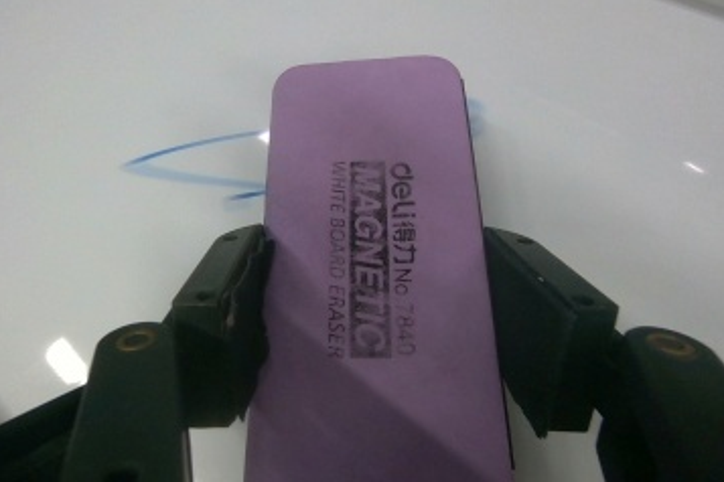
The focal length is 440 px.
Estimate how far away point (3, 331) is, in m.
0.13
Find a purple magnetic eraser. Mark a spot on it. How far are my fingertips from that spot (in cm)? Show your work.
Where the fingertips would meet: at (362, 264), depth ~ 11.2 cm
Purple magnetic eraser: at (378, 408), depth ~ 7.8 cm
Forward = object depth - fingertip depth = 7.8 - 11.2 = -3.4 cm
Right of the fingertips ~ 0.0 cm
Down from the fingertips ~ 2.4 cm
Total distance = sqrt(forward**2 + right**2 + down**2) = sqrt((-3.4)**2 + 0.0**2 + 2.4**2) = 4.2 cm
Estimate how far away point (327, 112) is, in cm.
9.7
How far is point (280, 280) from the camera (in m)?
0.09
